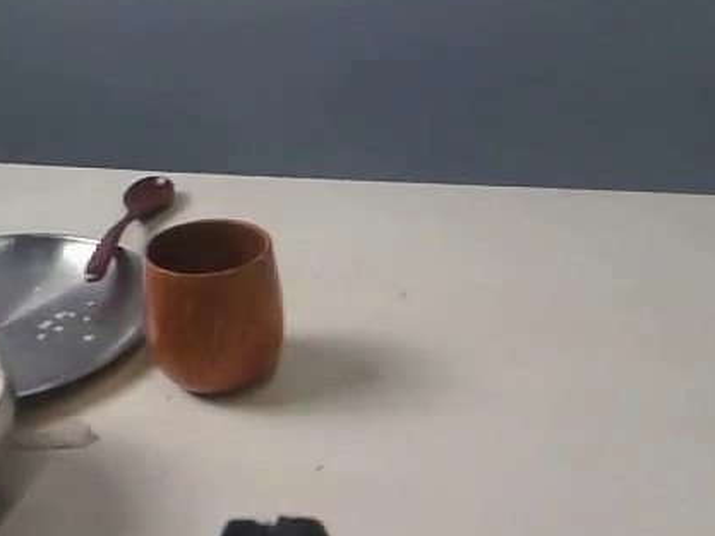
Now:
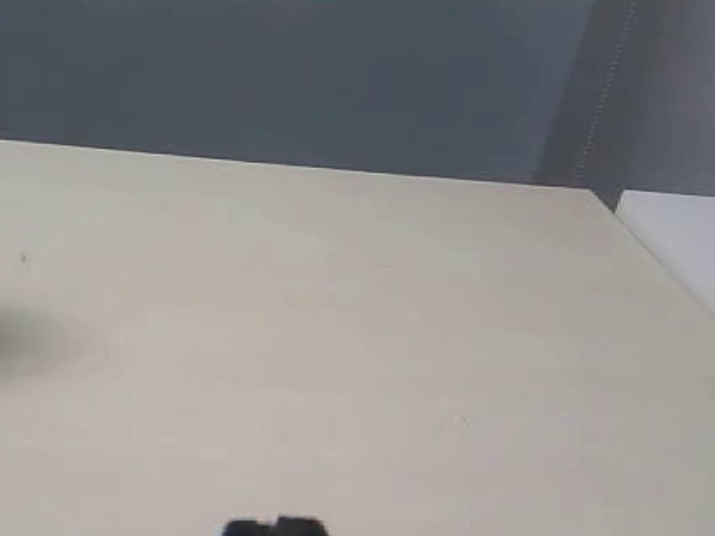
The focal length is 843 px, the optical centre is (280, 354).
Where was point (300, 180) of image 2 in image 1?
[693, 212]
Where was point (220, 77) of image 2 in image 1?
[595, 107]
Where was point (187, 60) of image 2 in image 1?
[561, 92]
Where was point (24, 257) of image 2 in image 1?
[404, 294]
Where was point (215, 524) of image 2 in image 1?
out of view
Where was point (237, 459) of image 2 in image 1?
[631, 514]
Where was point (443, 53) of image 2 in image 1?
out of view
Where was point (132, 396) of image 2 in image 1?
[514, 436]
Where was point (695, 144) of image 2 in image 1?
out of view
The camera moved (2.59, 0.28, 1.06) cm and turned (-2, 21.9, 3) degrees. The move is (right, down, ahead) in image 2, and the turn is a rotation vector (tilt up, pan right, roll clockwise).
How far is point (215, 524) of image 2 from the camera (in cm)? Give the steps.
Match in image 1: out of view, so can't triangulate
Depth ≈ 35.3 cm
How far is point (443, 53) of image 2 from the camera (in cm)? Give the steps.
Match in image 1: out of view, so can't triangulate
Depth ≈ 88.2 cm
